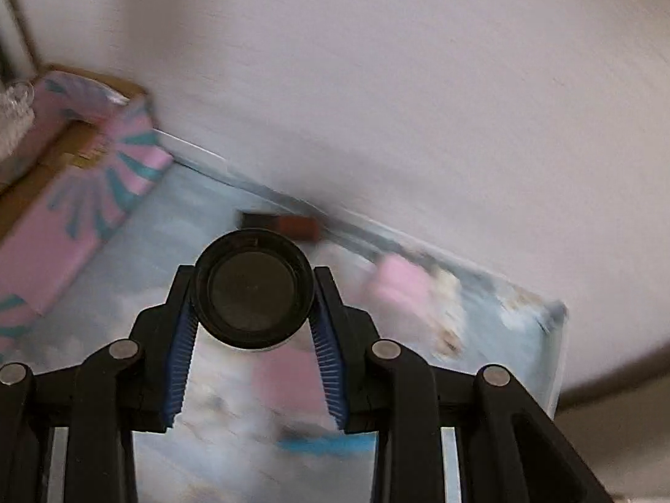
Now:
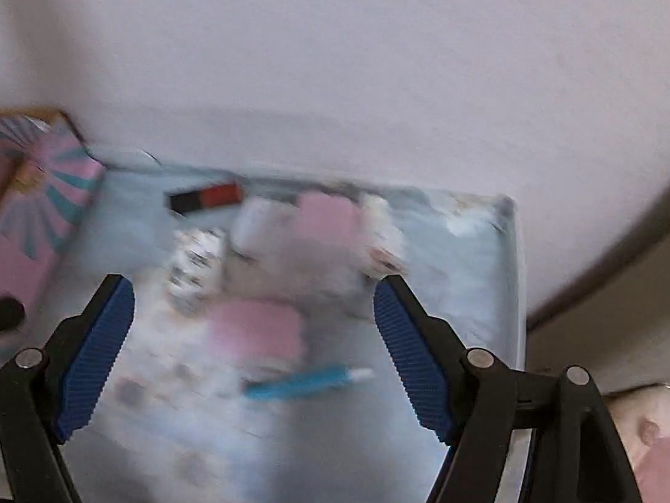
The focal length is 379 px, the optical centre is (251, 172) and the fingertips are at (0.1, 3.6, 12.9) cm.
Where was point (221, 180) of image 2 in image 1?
[299, 213]
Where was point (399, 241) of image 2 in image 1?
[463, 324]
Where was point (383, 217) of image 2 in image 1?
[454, 296]
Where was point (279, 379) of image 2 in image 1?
[318, 434]
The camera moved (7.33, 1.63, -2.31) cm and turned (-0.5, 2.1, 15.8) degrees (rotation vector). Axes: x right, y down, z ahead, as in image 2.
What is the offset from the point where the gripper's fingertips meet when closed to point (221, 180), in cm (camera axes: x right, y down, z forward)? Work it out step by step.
Same point in image 1: (299, 213)
Lens distortion: small
With the camera's turn undone = (299, 213) rotated by (0.5, -2.1, -15.8) degrees = (294, 197)
Parallax in x = 294 − 221 = 73 px
Pixels from centre = 294 − 251 = 43 px
Depth = (focal length × move right − pixels from centre × move ahead) / parallax = (379 × 7.33 − 43 × (-2.31)) / 73 = (2778.07 − (-99.33)) / 73 = 2877.4 / 73 = 39.4 cm
Right of the camera = (x − centre x) × depth / focal length = (221 − 251) × 39.4 / 379 = -3.1 cm
Down from the camera = (y − centre y) × depth / focal length = (180 − 172) × 39.4 / 379 = 0.8 cm
Offset = (right, down, depth) − fingertips = (-3.1, 0.8, 39.4) − (0.1, 3.6, 12.9) = (-3.2, -2.8, 26.5) cm
Is that point where the fingertips would close? no
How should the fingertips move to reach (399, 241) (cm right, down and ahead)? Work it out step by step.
Same point in image 1: (463, 324)
Lens distortion: too large to triangulate
Estimated depth ≈ 29.6 cm
Right of the camera ≈ 12.4 cm
Down from the camera ≈ 5.8 cm
Offset = (right, down, depth) − fingertips = (12.4, 5.8, 29.6) − (0.1, 3.6, 12.9) = (12.3, 2.2, 16.7) cm
Is that point where the fingertips would close? no
